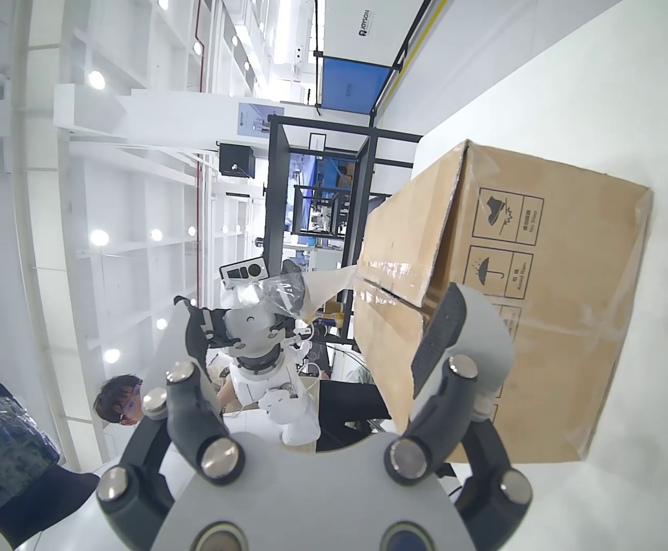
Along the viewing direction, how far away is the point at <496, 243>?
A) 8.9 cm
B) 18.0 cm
B)

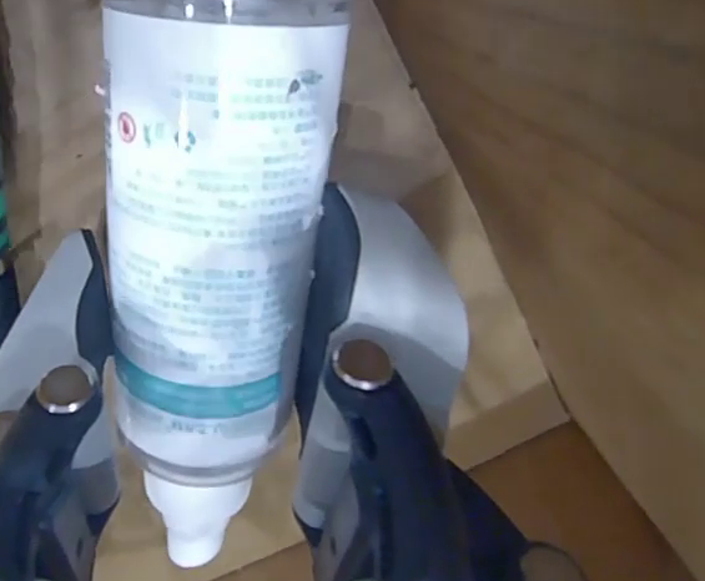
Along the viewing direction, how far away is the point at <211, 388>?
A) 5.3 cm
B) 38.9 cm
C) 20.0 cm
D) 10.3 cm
D)

